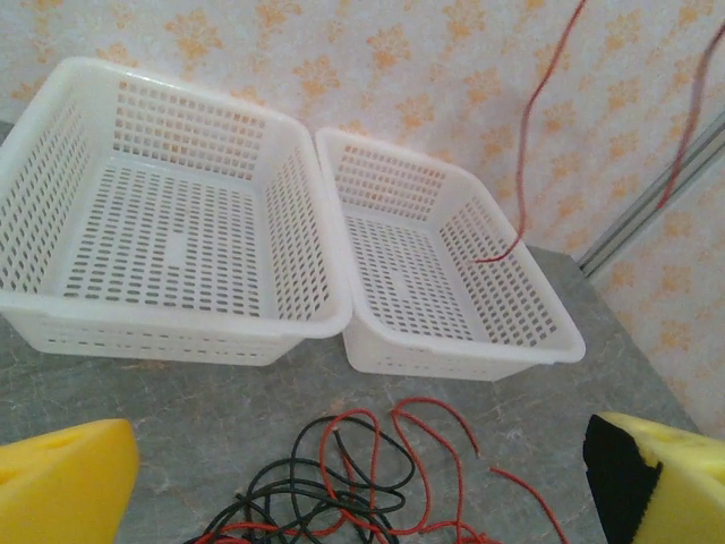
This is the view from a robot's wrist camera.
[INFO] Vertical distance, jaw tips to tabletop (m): 0.27
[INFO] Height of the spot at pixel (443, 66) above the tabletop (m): 0.22
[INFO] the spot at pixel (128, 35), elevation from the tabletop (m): 0.14
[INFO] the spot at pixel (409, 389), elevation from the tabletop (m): 0.00
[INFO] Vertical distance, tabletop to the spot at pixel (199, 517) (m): 0.00
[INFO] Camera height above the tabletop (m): 0.35
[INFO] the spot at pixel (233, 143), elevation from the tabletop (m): 0.06
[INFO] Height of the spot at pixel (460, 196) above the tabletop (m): 0.08
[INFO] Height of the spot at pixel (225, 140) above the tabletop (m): 0.06
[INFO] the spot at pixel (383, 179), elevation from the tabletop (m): 0.06
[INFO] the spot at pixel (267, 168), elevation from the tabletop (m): 0.04
